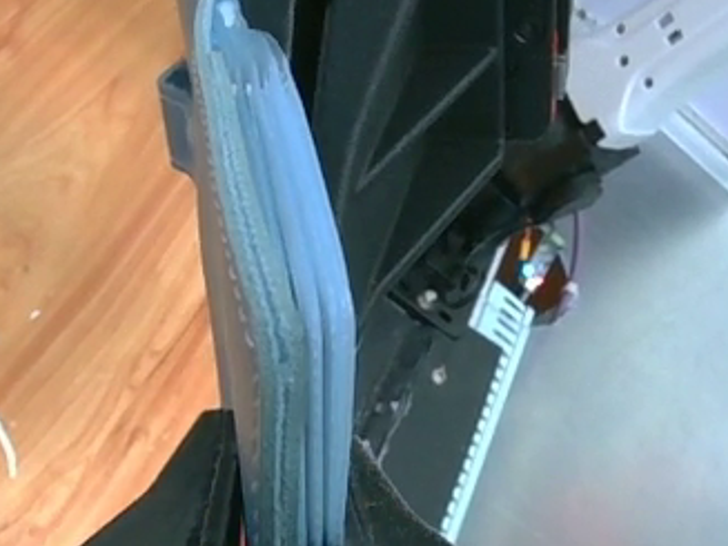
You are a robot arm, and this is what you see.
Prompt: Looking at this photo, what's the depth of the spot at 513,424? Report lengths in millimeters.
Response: 640 millimeters.

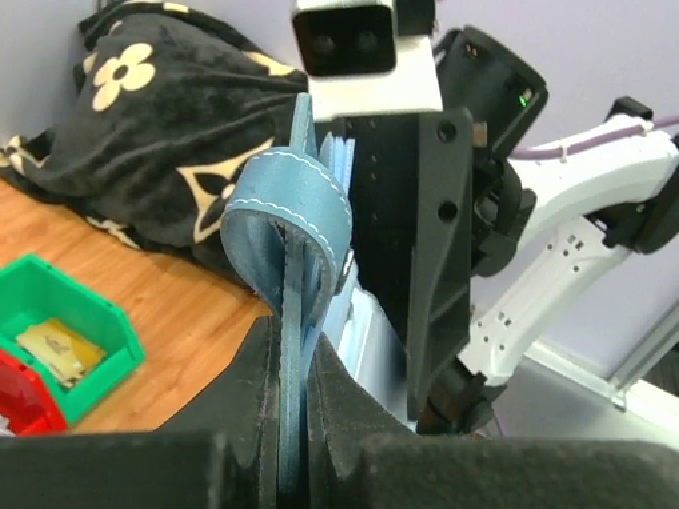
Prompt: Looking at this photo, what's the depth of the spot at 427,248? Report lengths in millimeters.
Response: 222 millimeters.

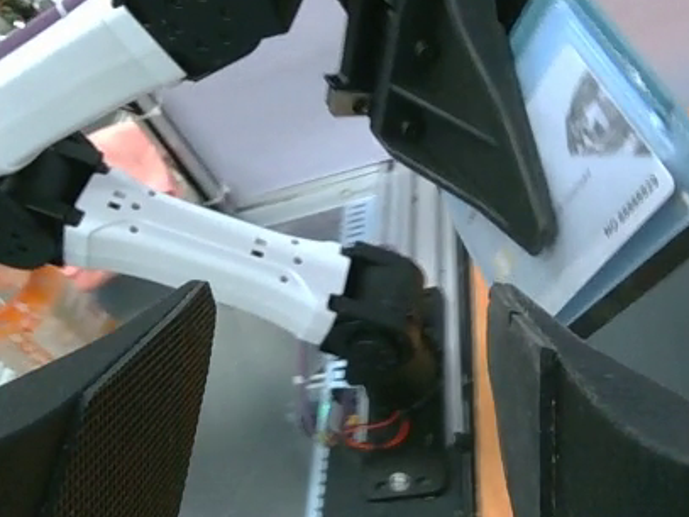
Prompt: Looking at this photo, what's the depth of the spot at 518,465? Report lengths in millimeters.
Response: 115 millimeters.

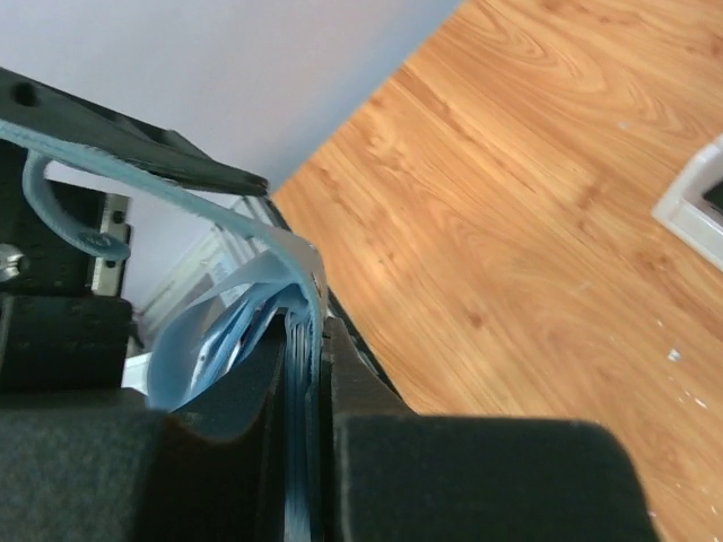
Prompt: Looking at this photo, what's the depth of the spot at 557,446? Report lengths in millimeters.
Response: 33 millimeters.

